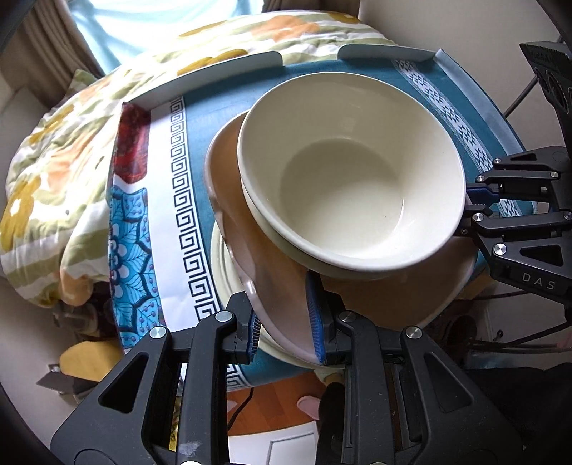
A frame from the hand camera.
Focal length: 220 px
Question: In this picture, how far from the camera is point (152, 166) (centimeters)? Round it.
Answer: Its depth is about 24 cm.

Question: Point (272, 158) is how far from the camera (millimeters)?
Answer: It's roughly 122 mm from the lens.

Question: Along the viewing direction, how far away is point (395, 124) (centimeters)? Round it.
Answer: About 12 cm.

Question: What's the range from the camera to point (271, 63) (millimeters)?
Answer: 289 mm.

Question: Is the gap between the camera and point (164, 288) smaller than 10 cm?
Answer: No

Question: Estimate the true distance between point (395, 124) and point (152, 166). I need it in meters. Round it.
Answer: That's roughly 0.27 m.

